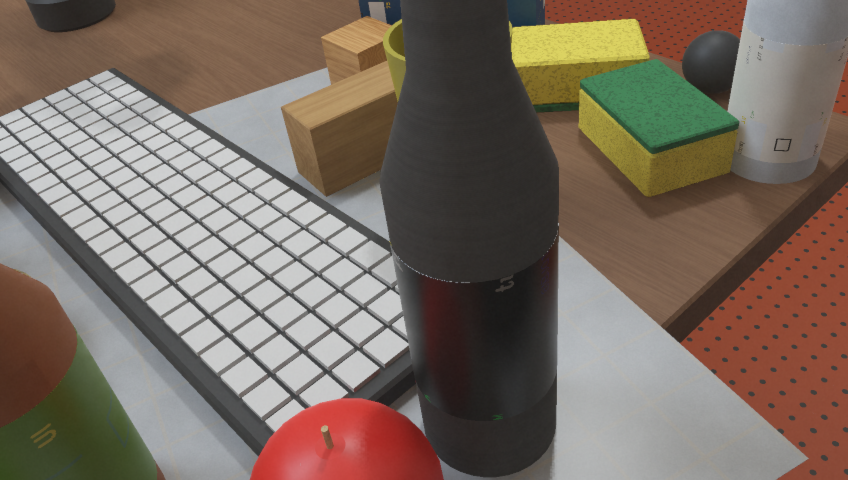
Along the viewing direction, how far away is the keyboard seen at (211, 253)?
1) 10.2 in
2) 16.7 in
2)
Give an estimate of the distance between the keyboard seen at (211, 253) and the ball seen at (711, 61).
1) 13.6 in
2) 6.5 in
1)
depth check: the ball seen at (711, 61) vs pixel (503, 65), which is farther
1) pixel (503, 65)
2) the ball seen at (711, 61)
2)
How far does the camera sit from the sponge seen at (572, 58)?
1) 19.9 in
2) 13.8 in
1)
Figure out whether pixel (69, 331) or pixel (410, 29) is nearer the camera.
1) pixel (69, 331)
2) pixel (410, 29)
2)
